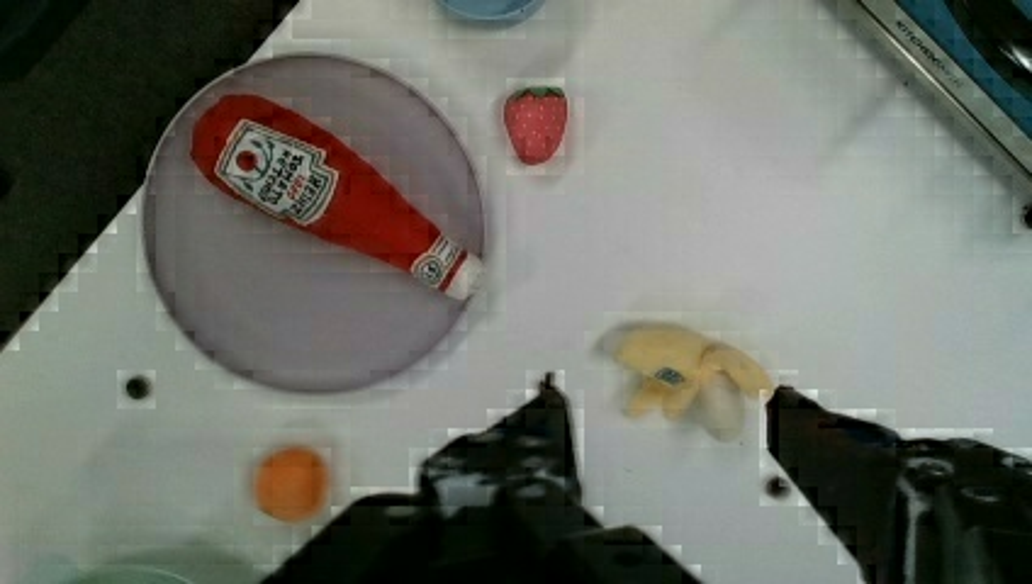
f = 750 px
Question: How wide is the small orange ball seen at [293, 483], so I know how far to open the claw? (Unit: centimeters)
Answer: Close to 6 centimeters.

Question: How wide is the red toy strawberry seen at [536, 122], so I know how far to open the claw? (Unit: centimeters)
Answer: Close to 4 centimeters.

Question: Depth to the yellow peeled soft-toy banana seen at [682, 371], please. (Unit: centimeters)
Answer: Approximately 56 centimeters.

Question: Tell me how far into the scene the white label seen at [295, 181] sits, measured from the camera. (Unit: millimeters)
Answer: Looks like 518 millimeters.

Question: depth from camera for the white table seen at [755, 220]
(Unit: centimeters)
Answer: I'd say 58 centimeters.

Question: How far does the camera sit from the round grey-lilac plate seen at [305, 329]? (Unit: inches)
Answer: Around 23 inches.

